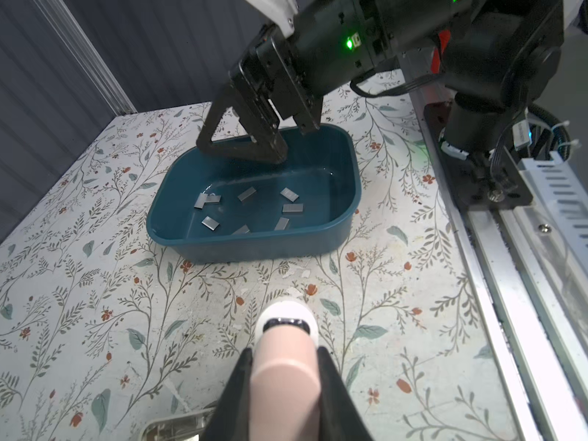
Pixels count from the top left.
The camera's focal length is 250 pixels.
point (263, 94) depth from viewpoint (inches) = 6.7
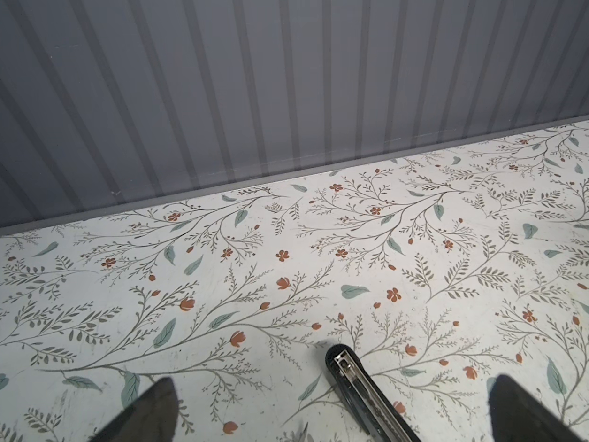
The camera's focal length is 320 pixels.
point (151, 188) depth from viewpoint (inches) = 21.0
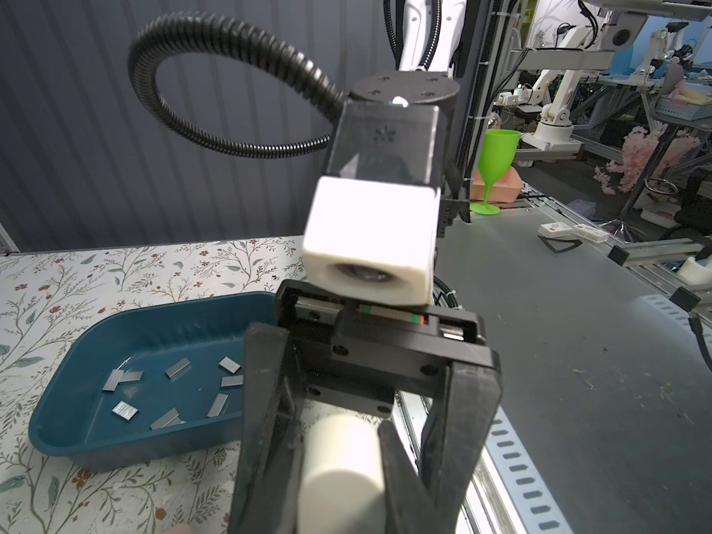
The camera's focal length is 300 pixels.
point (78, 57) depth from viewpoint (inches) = 18.3
